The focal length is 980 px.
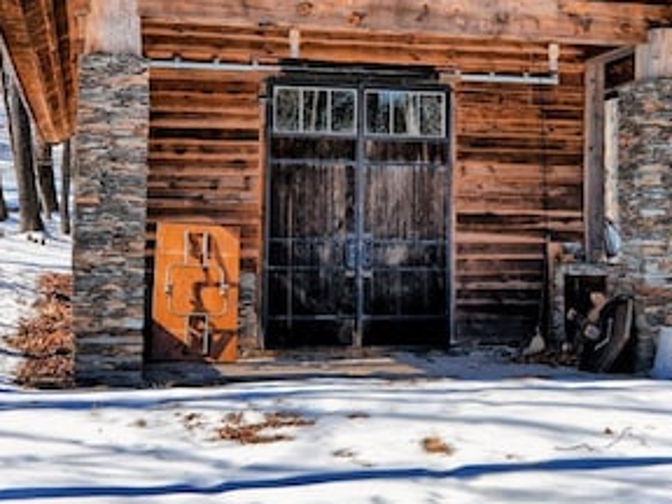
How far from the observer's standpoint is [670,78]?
9641 mm

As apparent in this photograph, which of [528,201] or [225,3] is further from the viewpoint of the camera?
[528,201]

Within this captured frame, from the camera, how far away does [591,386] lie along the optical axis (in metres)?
8.18

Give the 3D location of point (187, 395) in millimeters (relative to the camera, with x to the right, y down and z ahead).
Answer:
(-1137, 1095, 7797)

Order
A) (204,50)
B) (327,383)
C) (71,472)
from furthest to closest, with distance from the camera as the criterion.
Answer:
(204,50) > (327,383) > (71,472)

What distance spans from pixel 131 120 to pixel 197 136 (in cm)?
249

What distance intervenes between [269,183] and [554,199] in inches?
137

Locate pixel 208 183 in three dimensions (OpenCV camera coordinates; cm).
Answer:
(-143, -79, 1113)

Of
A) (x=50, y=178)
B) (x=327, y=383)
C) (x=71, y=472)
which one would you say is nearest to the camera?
(x=71, y=472)

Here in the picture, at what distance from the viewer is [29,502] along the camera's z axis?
5.41 meters

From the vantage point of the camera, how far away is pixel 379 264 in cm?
1178

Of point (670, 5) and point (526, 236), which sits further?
point (526, 236)

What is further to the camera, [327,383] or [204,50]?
[204,50]

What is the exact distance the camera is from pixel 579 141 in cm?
1182

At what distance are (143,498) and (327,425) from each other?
1653 millimetres

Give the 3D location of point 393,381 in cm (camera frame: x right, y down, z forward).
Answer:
(52, 115, 891)

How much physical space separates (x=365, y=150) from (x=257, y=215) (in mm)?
1502

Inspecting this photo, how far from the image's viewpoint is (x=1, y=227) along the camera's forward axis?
24.0m

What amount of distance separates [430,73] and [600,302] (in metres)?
3.41

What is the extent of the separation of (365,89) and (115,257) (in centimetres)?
418

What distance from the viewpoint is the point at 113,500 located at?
5467 millimetres

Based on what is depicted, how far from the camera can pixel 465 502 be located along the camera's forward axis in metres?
5.32

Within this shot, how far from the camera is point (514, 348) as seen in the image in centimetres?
1162
